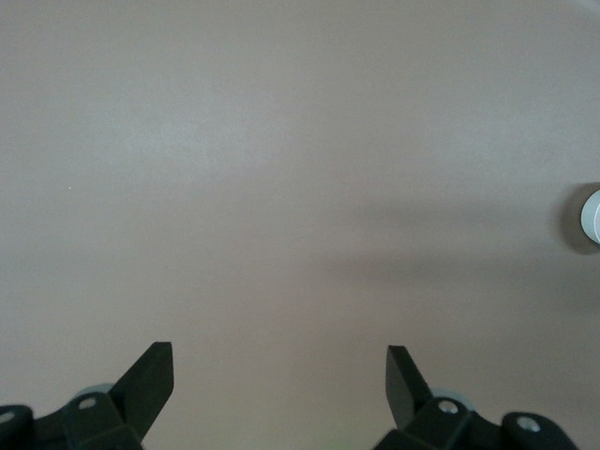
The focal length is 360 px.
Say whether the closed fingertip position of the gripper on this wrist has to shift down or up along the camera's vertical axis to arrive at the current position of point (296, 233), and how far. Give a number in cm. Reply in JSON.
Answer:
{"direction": "up", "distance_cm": 5.4}

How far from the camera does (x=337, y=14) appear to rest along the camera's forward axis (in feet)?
1.84

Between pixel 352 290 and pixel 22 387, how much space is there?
2.032 ft

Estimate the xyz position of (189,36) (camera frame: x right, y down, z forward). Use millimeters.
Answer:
(-177, -303, 565)

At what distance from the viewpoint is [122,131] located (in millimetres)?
587

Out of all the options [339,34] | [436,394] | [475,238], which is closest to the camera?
[339,34]

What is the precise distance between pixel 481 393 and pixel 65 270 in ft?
2.51

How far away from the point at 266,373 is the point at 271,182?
1.113 ft

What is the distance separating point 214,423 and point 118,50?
2.161 ft

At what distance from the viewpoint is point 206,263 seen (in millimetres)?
619

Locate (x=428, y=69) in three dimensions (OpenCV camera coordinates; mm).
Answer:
(200, -252, 572)

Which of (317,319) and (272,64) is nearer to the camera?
(272,64)

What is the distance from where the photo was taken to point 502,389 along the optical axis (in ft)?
2.12

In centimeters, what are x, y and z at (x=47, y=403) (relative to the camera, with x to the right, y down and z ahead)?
(-46.7, 31.9, 65.8)

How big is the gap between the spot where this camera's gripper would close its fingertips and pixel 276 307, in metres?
0.47

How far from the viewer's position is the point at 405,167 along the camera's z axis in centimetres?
59.5

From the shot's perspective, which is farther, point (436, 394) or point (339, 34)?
point (436, 394)

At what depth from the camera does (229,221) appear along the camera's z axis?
1.997ft

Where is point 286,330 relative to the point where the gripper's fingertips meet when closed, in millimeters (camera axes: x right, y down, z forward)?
(-19, 115, 472)

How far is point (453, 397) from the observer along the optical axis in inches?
25.77

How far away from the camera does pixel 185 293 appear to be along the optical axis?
62.7cm

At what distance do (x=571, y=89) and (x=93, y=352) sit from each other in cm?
92.0

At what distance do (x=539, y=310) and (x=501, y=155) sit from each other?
0.920ft

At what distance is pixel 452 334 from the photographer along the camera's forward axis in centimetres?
63.5

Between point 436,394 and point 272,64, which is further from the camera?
point 436,394

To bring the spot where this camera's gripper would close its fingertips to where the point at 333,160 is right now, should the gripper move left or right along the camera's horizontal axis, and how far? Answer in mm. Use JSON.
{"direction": "right", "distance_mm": 60}

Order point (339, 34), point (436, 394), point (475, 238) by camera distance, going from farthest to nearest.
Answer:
point (436, 394) → point (475, 238) → point (339, 34)
